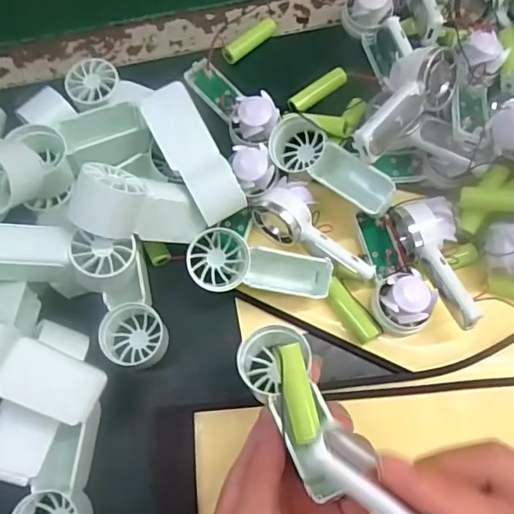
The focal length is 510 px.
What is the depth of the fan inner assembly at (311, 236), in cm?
35.4
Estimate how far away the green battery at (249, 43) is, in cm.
41.8
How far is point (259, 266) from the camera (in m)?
0.349
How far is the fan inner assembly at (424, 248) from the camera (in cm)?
34.1
